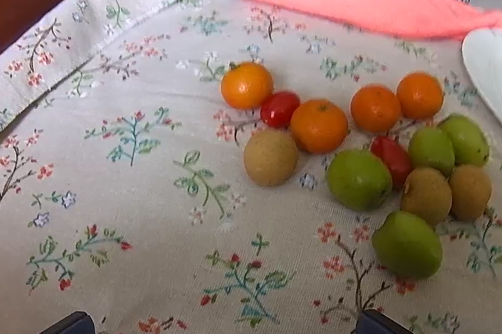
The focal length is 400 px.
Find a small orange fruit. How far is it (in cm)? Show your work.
Pixel: (248, 82)
Edge pixels: (230, 69), (263, 102)
Size in the image = √((263 - 230)² + (102 - 69)²) = 47 px
Real size ≈ 2.8 cm
Distance = focal length · real size / size in the image = 400 · 2.8 / 47 = 23.8 cm
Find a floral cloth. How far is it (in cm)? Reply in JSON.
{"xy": [83, 177], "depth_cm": 21.7}
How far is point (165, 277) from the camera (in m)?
0.184
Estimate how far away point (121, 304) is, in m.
0.177
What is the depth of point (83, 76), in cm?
27.1
